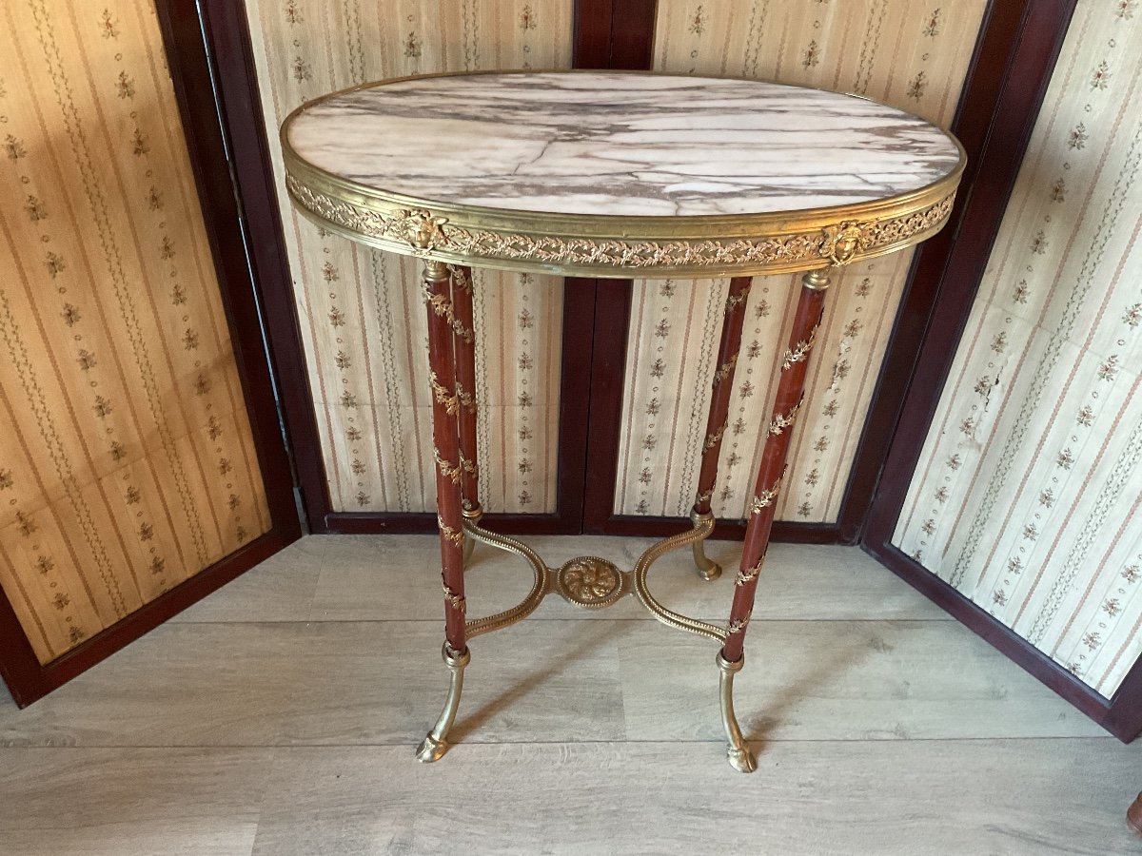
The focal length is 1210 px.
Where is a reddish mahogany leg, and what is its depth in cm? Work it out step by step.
Pixel: (444, 497)
Endpoints: (438, 262), (447, 748)
Apparent size = √((447 − 438)² + (748 − 262)²) = 486 px
Physical size ≈ 52.1 cm
Distance = focal length × physical size ÷ apparent size = 1210 × 52.1 ÷ 486 = 129.7 cm
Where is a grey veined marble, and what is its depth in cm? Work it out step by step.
Pixel: (620, 142)
Endpoints: (286, 132), (958, 155)
Apparent size = √((958 − 286)² + (155 − 132)²) = 672 px
Physical size ≈ 64.9 cm
Distance = focal length × physical size ÷ apparent size = 1210 × 64.9 ÷ 672 = 116.9 cm
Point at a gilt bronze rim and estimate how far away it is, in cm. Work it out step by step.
Pixel: (612, 230)
Endpoints: (298, 207), (937, 230)
Apparent size = √((937 − 298)² + (230 − 207)²) = 639 px
Physical size ≈ 56.0 cm
Distance = focal length × physical size ÷ apparent size = 1210 × 56.0 ÷ 639 = 106.0 cm
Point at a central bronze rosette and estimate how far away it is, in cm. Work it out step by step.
Pixel: (590, 581)
Endpoints: (559, 576), (621, 587)
Apparent size = √((621 − 559)² + (587 − 576)²) = 63 px
Physical size ≈ 8.5 cm
Distance = focal length × physical size ÷ apparent size = 1210 × 8.5 ÷ 63 = 163.3 cm
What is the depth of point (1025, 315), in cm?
148.8
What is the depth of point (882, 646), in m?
1.646
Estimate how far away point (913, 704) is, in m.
1.559
